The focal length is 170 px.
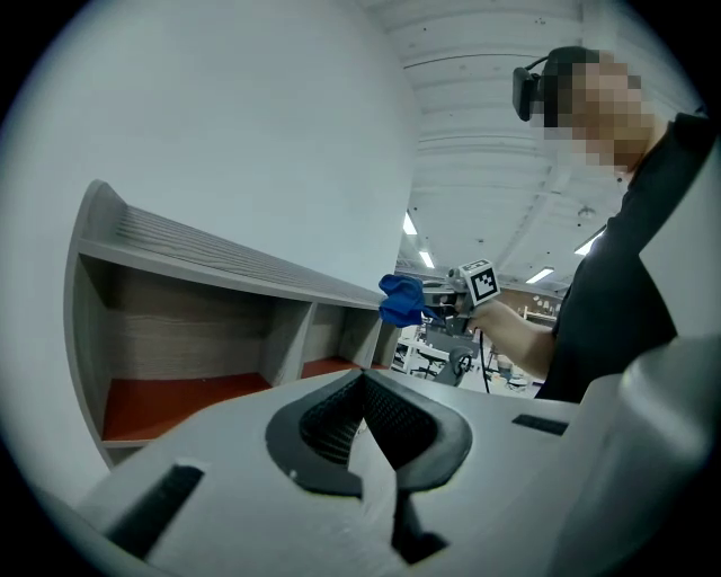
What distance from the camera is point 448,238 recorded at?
3.326 m

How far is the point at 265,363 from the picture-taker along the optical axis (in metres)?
0.328

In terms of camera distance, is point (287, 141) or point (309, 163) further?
point (309, 163)

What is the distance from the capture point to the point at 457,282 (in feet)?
1.026

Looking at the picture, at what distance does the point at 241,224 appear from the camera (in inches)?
10.84

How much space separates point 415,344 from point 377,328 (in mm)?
2367

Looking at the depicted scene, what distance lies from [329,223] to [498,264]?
15.518ft

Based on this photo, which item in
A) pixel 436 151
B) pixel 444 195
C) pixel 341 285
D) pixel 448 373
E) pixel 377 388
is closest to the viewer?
pixel 377 388

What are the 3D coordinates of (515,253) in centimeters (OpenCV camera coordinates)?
(317.2, -66.3, 275.7)

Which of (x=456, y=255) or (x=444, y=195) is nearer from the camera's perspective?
(x=444, y=195)

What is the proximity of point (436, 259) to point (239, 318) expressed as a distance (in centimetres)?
514.7

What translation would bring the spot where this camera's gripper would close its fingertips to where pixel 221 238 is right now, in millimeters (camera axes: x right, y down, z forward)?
(-246, -134, 128)

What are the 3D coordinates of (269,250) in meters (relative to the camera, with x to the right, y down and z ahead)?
(-0.195, -0.074, 0.335)

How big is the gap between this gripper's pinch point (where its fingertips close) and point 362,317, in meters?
0.483

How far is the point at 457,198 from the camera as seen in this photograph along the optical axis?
209.1cm

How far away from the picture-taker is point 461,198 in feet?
6.763

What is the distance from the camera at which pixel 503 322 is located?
289 millimetres

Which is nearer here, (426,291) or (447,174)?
(426,291)

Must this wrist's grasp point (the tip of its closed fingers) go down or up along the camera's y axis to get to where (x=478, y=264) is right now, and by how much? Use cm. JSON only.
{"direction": "up", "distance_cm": 9.6}

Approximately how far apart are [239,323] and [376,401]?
0.330m

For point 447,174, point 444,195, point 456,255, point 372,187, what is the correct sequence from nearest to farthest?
1. point 372,187
2. point 447,174
3. point 444,195
4. point 456,255

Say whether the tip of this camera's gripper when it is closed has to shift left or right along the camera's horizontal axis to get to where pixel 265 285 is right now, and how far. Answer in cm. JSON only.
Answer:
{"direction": "left", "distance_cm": 13.6}

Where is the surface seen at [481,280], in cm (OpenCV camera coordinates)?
(22.9, -1.0, 28.4)

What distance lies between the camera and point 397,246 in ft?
3.047

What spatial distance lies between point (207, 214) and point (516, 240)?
3.837m

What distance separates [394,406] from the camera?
0.076m

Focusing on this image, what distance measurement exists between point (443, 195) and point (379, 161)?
2009mm
